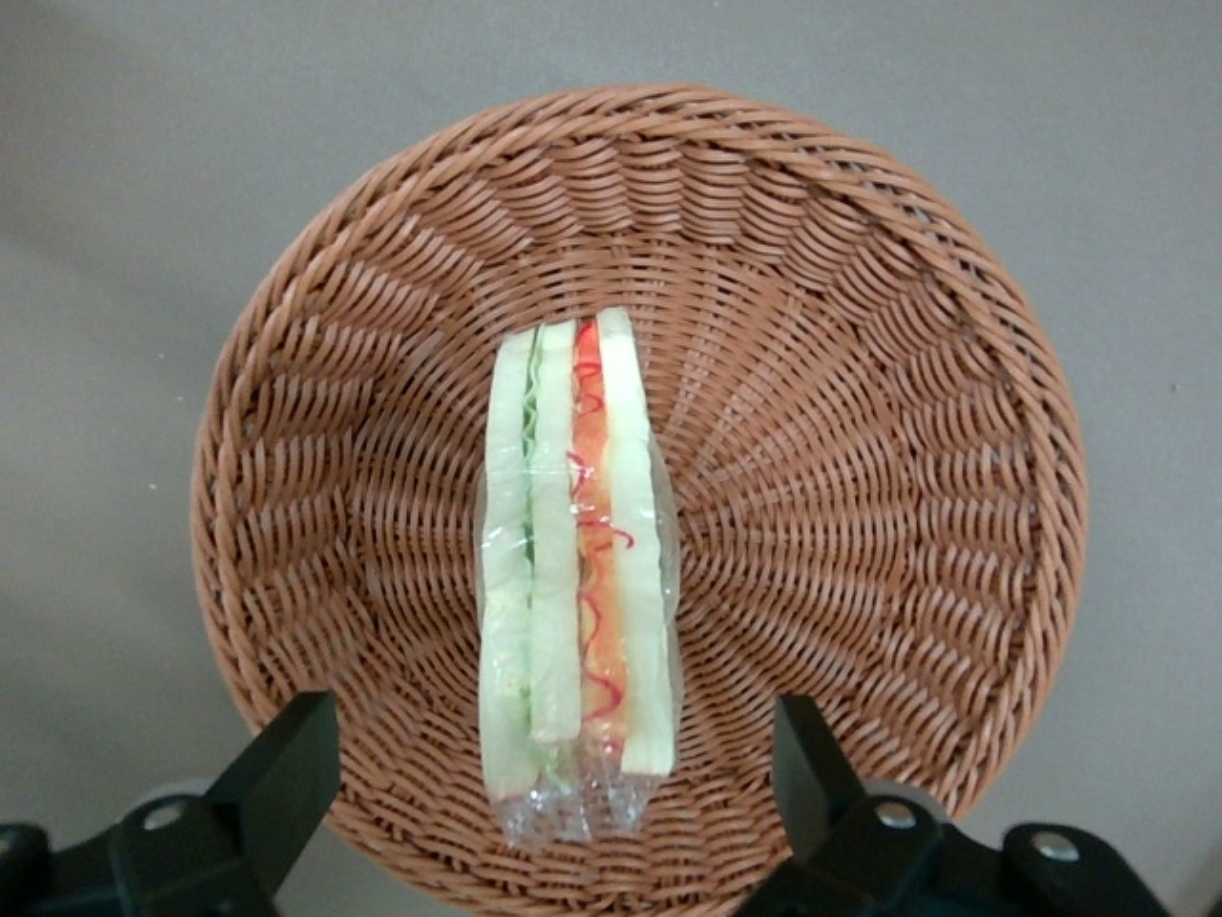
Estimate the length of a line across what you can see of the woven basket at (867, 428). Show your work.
Actual span ≈ 28.9 cm
Edges: (226, 675), (1038, 325)
Span in the image = √((1038 - 226)² + (675 - 325)²) = 884 px
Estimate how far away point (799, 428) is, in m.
0.273
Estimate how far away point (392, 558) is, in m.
0.288
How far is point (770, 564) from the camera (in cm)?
28.3
